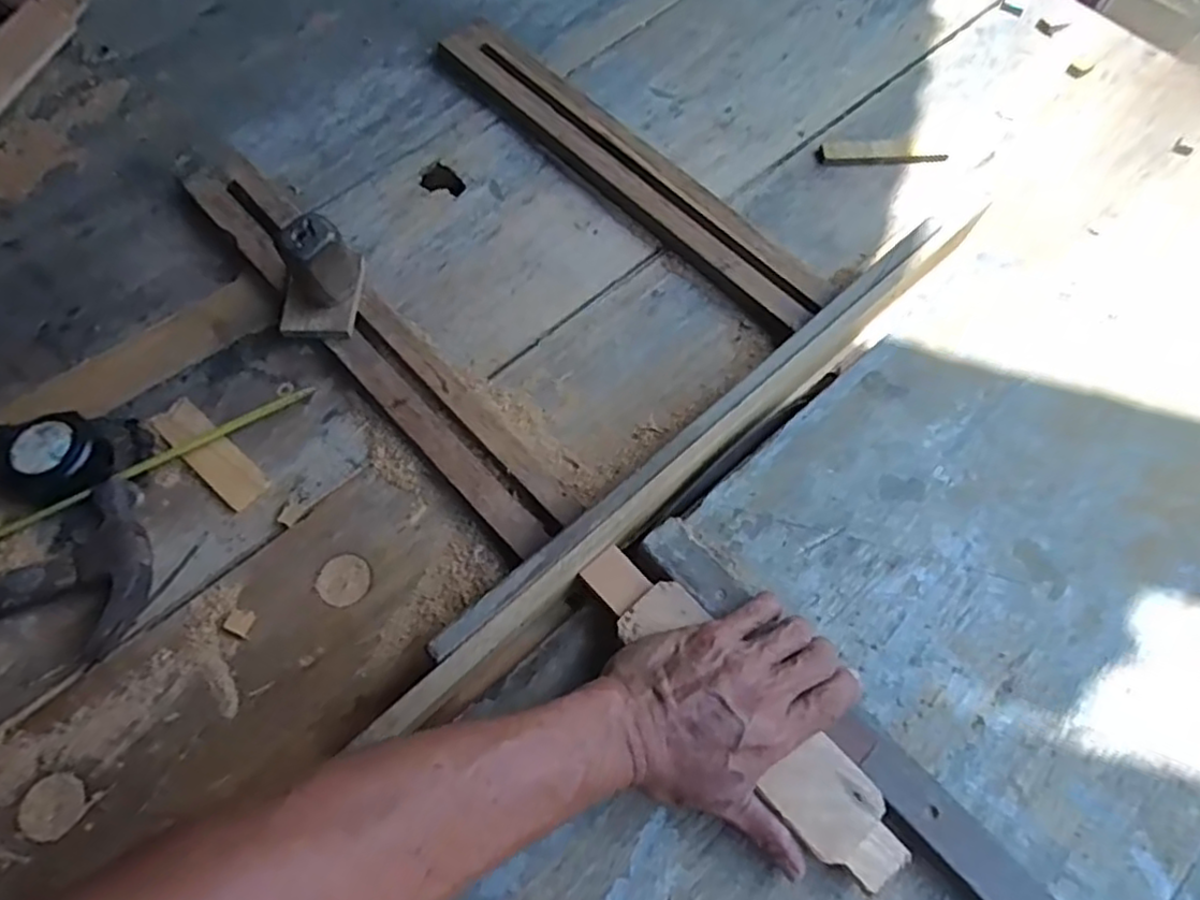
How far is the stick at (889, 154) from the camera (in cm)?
64.5
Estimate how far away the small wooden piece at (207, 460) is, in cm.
49.9
